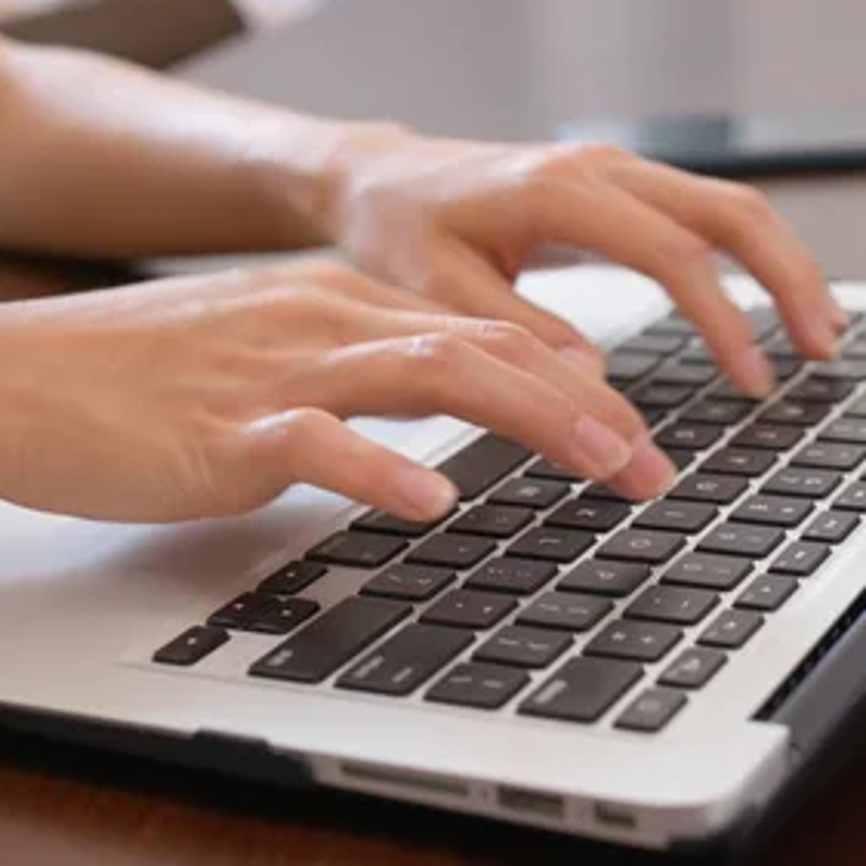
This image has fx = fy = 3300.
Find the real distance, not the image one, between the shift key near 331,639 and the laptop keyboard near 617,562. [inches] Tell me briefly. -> 3.0 inches
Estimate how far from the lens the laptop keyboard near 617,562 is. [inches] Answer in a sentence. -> I'd say 31.0 inches.
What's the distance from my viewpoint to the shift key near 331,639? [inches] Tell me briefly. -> Somewhere near 29.6 inches.
